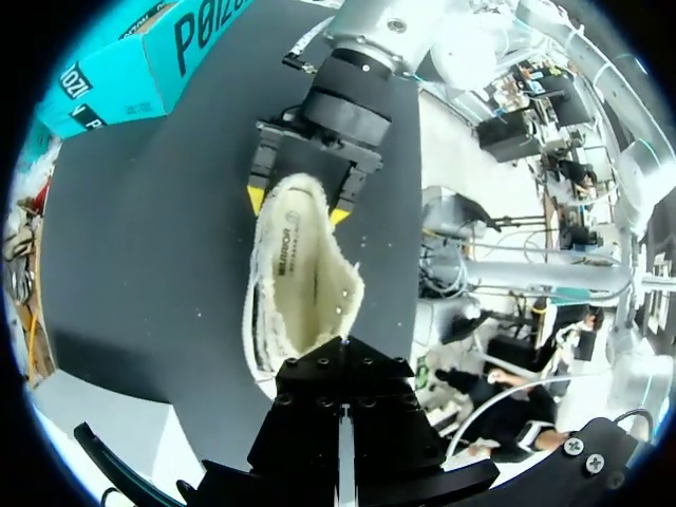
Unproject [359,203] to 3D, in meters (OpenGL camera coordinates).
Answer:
(0.022, 0.079, -0.307)

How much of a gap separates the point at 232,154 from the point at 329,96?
0.151m

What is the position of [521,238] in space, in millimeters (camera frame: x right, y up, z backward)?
(1920, 230, -1853)

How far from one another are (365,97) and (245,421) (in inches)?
16.13

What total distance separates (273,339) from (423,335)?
3.114ft

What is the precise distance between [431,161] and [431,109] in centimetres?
53.9

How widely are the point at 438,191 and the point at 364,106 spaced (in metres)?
0.967

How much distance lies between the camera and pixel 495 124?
4.546 ft

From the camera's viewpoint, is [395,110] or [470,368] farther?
[470,368]

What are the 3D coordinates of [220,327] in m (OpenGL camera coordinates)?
(-0.147, -0.081, -0.227)

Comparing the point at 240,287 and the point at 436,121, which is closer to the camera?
the point at 240,287

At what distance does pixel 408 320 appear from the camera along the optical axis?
0.354 m

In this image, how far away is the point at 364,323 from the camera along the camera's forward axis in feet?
1.034

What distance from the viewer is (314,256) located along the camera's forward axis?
24.5 centimetres

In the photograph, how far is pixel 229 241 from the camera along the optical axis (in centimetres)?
23.3

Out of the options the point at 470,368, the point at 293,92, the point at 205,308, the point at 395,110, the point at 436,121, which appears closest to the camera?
the point at 205,308

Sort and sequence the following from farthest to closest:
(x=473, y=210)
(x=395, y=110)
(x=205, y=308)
(x=473, y=210), (x=395, y=110), (x=205, y=308)

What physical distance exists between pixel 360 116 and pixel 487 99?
6.765 feet

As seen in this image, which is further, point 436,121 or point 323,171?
point 436,121

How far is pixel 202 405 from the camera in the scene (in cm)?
20.7

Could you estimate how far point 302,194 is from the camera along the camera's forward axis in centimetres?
23.6

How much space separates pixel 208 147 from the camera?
21.2 centimetres

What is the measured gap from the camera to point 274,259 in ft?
0.764
